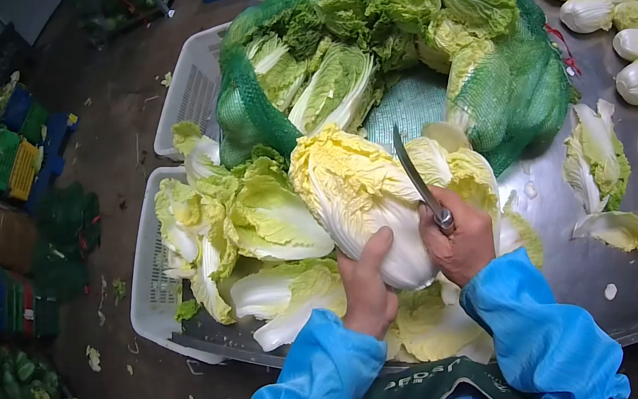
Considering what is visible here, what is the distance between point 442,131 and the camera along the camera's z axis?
529mm

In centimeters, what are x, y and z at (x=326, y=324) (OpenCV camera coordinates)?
(0.5, 13.3, 32.6)

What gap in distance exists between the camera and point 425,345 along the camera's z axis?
0.470 m

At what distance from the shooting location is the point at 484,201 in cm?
44.8

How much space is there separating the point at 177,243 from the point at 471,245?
1.902 feet

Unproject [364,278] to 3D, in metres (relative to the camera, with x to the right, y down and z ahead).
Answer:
(0.044, 0.080, 0.318)

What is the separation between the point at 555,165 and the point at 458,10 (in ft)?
1.204

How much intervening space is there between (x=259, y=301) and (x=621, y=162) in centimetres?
77.8

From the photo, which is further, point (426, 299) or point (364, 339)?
point (426, 299)

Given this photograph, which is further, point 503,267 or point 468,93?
point 468,93

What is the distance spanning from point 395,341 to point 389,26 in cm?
57.4

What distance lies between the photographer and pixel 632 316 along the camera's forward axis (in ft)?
1.240

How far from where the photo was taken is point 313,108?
1.924 ft

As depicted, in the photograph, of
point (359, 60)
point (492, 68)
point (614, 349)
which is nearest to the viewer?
point (614, 349)

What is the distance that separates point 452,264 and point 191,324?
1.927 ft

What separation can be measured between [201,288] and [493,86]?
0.670 metres

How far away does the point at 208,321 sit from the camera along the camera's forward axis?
24.83 inches

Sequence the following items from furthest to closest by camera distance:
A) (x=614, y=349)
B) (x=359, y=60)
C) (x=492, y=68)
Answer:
1. (x=359, y=60)
2. (x=492, y=68)
3. (x=614, y=349)

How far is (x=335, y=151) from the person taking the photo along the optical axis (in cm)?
33.0

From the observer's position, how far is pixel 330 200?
0.327 m

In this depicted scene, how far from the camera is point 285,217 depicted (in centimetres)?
61.4

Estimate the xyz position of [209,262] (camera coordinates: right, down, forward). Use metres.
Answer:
(-0.219, 0.126, 0.610)
